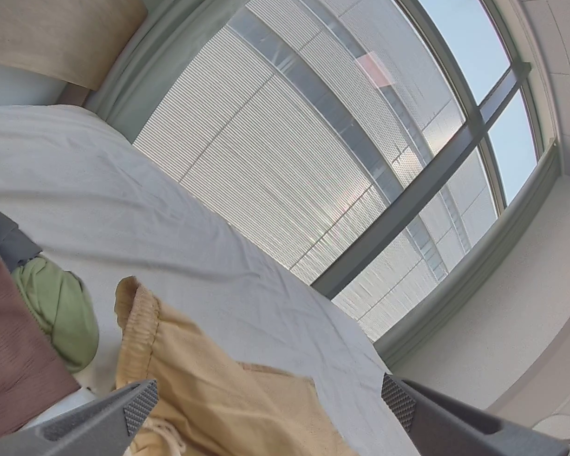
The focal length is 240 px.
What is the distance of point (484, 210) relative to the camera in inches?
66.83

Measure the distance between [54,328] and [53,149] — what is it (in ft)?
1.590

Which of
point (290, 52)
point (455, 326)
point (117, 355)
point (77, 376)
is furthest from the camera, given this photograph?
point (455, 326)

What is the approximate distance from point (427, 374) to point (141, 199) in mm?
2199

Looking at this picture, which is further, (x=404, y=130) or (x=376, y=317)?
(x=376, y=317)

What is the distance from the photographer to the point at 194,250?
1.923ft

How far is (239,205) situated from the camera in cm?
122.8

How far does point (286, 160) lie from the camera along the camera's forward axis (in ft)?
4.024

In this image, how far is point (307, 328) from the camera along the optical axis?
75.3cm

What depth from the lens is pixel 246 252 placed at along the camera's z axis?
91.9cm

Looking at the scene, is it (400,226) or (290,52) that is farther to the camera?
(400,226)

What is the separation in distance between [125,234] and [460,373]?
2211 mm

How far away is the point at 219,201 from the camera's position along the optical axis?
1.190 metres

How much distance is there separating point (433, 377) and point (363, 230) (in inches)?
52.25

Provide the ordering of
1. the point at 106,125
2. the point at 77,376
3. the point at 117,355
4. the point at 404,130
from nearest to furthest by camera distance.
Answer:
the point at 77,376
the point at 117,355
the point at 106,125
the point at 404,130

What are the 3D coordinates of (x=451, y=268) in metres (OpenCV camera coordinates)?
(1.369, 0.293, 1.740)

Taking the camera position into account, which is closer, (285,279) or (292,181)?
(285,279)

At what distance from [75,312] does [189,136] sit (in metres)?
1.037

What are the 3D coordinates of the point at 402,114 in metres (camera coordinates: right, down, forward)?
(0.708, -0.689, 1.330)

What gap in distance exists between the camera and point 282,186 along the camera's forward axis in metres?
1.267

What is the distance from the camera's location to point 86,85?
2.205ft

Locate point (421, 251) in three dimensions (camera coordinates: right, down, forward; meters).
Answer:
(0.982, 0.146, 1.608)

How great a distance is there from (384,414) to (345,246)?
1023mm
